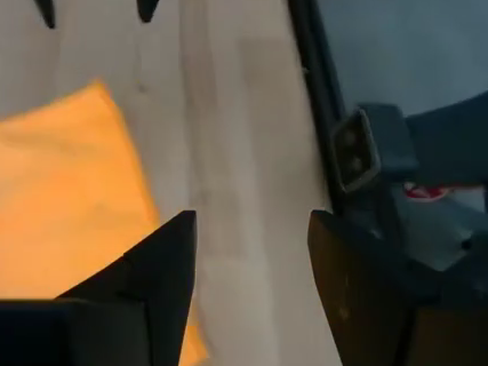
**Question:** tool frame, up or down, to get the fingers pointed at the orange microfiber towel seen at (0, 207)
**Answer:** Down

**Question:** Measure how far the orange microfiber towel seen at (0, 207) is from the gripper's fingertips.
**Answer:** Approximately 19.0cm

